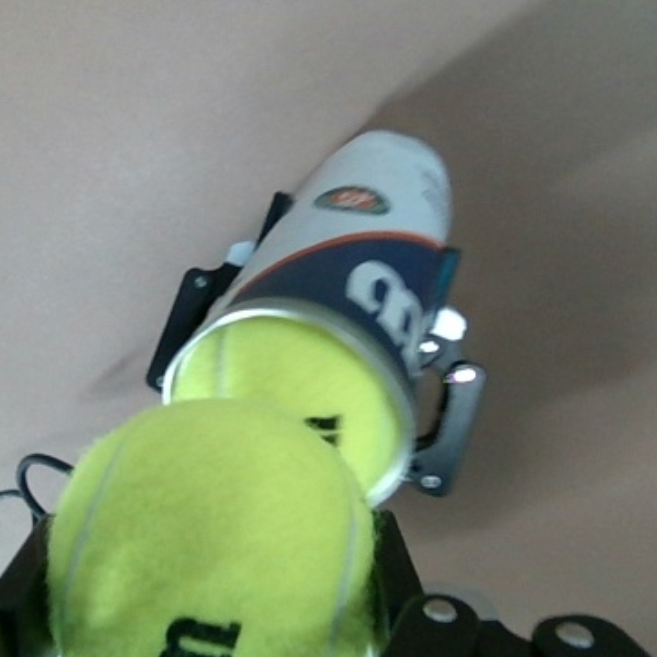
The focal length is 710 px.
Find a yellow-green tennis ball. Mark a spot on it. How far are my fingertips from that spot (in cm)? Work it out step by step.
Where the fingertips would meet: at (217, 539), depth ≈ 16.4 cm
Yellow-green tennis ball: at (209, 579), depth ≈ 11.4 cm
Forward = object depth − fingertip depth = 11.4 − 16.4 = -5.0 cm
Right of the fingertips ≈ 0.2 cm
Down from the fingertips ≈ -1.1 cm
Total distance = √(forward² + right² + down²) = √((-5.0)² + 0.2² + (-1.1)²) = 5.1 cm
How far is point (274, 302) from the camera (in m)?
0.195
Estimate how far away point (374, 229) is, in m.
0.244
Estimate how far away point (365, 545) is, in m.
0.129
